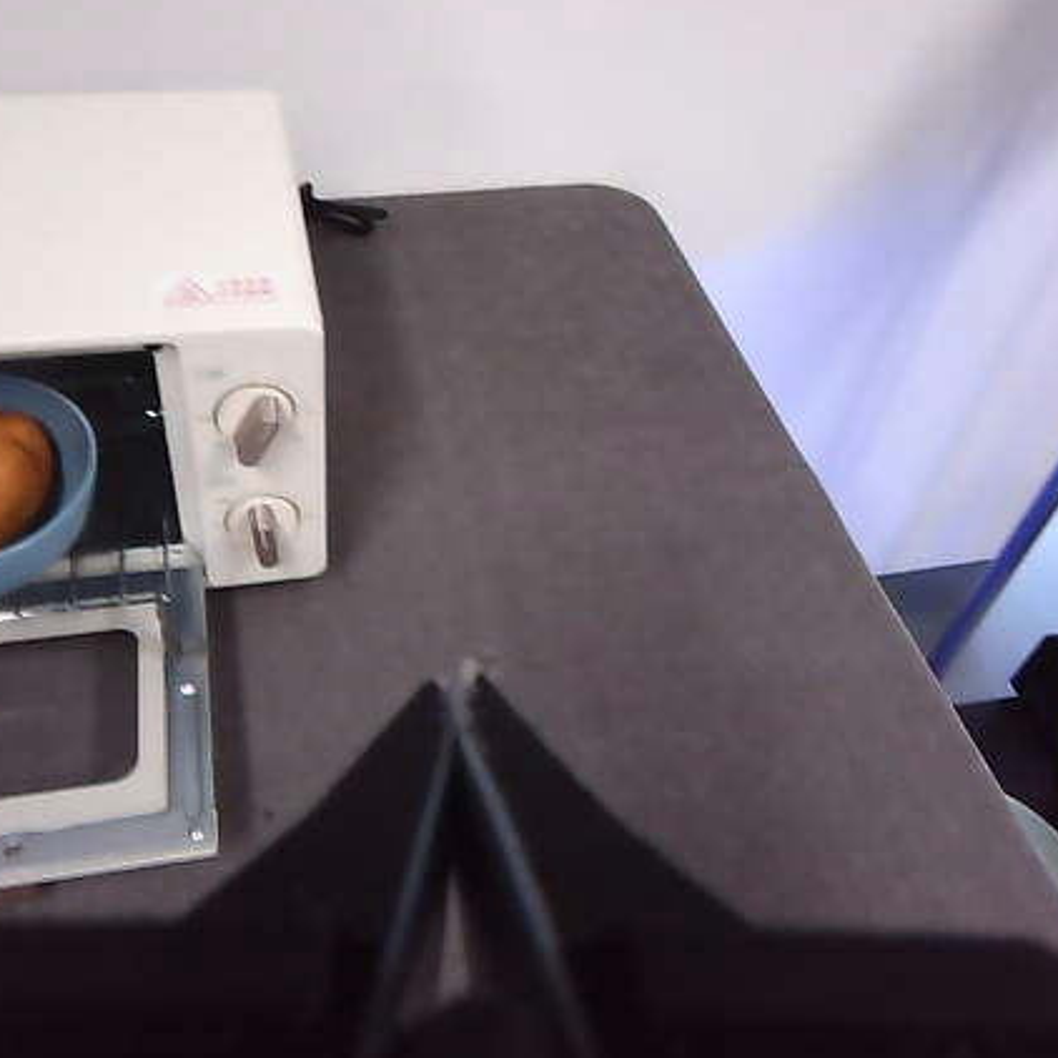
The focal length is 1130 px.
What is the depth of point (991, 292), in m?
1.207
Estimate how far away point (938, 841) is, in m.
0.572
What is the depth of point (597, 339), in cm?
81.9
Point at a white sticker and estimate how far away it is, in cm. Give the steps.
Pixel: (184, 292)
Opposite edges: (159, 292), (279, 292)
Apparent size = 279 - 159 = 120 px
True size ≈ 5.2 cm
Depth = focal length · true size / apparent size = 1130 · 5.2 / 120 = 49.0 cm
